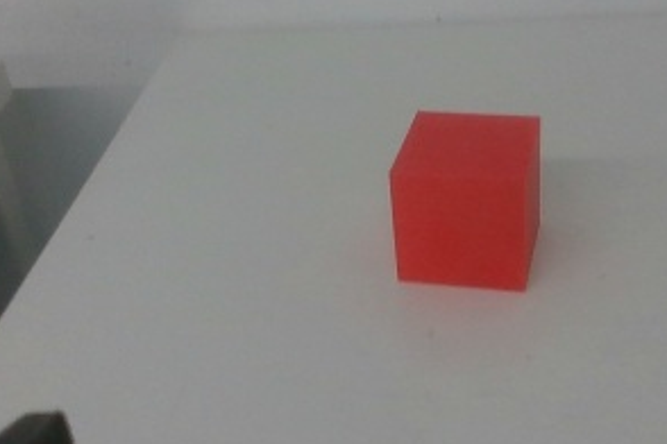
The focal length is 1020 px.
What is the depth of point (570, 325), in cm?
37.8
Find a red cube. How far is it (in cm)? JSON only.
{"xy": [466, 200], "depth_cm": 37.3}
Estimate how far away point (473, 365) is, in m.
0.36
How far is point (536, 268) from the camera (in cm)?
41.0
